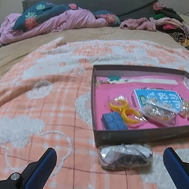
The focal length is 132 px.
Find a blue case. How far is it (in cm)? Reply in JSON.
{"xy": [114, 122], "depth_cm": 20.5}
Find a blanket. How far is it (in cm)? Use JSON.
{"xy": [24, 116], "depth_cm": 24.4}
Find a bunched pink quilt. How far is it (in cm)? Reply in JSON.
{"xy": [49, 22], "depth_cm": 104.7}
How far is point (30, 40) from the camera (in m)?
0.939
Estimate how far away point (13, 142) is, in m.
0.191
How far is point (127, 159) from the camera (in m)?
0.170
